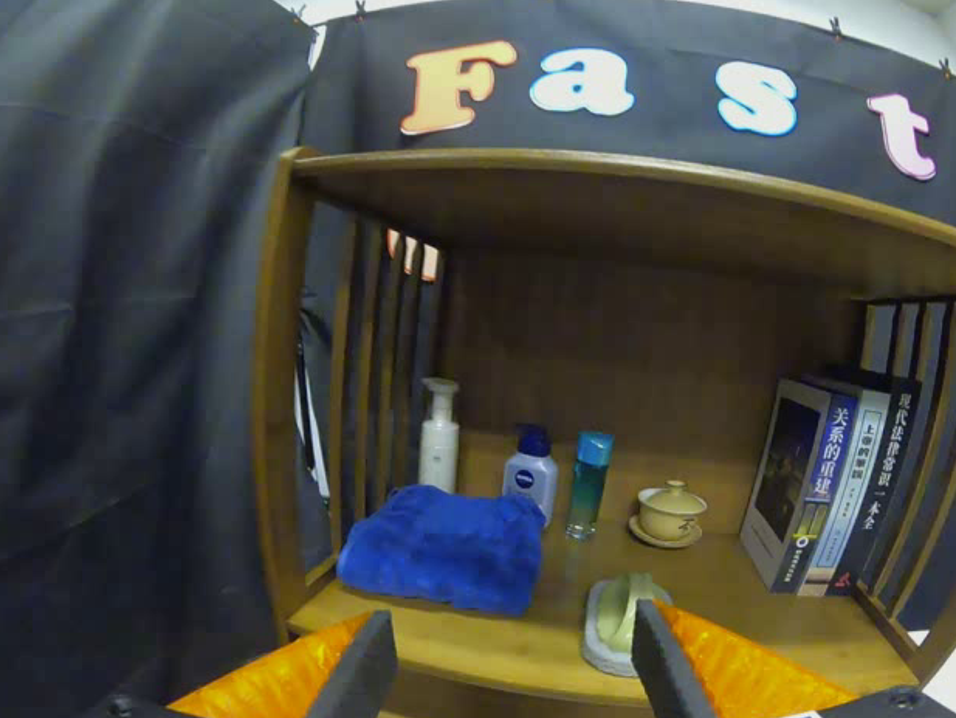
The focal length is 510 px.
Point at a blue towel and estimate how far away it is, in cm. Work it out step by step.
Pixel: (445, 546)
Opposite edges: (352, 531), (540, 560)
Span in pixels = √((540 - 352)² + (560 - 531)²) = 190 px
Actual span ≈ 16.6 cm
Distance from the camera = focal length · actual span / span in pixels = 510 · 16.6 / 190 = 44.6 cm
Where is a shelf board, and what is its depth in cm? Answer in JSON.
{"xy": [493, 650], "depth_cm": 35.9}
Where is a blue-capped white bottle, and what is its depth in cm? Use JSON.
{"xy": [527, 472], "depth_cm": 58.7}
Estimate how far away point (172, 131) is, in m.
0.71
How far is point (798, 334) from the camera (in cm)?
57.1
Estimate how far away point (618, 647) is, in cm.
33.7
